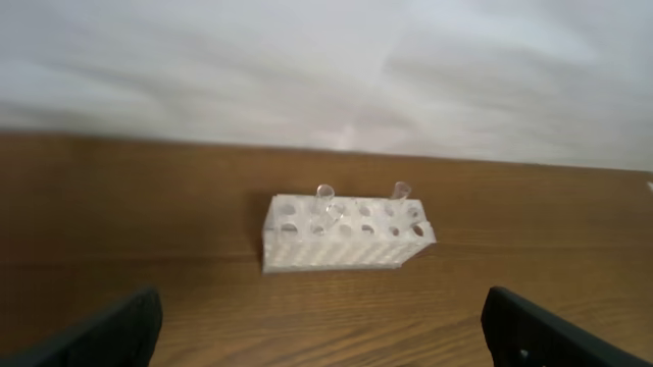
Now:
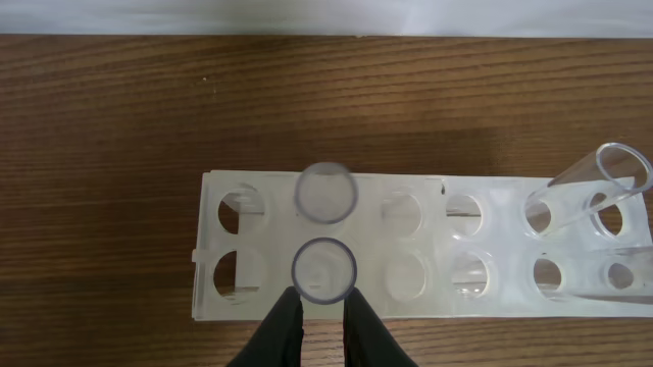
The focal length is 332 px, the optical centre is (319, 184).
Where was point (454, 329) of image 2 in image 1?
[373, 287]
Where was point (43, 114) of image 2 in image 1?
[154, 180]
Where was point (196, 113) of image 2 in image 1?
[237, 183]
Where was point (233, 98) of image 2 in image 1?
[256, 177]
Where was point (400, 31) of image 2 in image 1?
[336, 150]
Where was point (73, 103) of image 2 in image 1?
[171, 175]
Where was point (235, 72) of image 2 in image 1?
[256, 165]
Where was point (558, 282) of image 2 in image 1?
[403, 237]
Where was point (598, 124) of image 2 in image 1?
[429, 196]
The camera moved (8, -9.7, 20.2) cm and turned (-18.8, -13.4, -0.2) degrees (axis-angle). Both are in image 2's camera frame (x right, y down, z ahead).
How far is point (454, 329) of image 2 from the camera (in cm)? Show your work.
Same point in image 1: (373, 287)
Lens distortion: small
With the camera's turn undone = (373, 287) rotated by (18.8, 13.4, 0.2) degrees = (453, 178)
Parallax in y = 178 - 329 = -151 px
Pixels from centre = 178 - 184 = -6 px
Depth = (focal length × move down - pixels from centre × move ahead) / parallax = (332 × (-9.7) - (-6) × 20.2) / (-151) = (-3220.4 - (-121.2)) / (-151) = -3099.2 / (-151) = 20.5 cm
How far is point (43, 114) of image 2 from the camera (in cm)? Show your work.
Same point in image 1: (154, 180)
Lens distortion: small
With the camera's turn undone = (154, 180) rotated by (18.8, 13.4, 0.2) degrees = (236, 71)
Parallax in x = 236 - 43 = 193 px
Pixels from centre = 236 - 319 = -83 px
Depth = (focal length × move right - pixels from centre × move ahead) / parallax = (332 × 8 - (-83) × 20.2) / 193 = (2656 - (-1676.6)) / 193 = 4332.6 / 193 = 22.4 cm
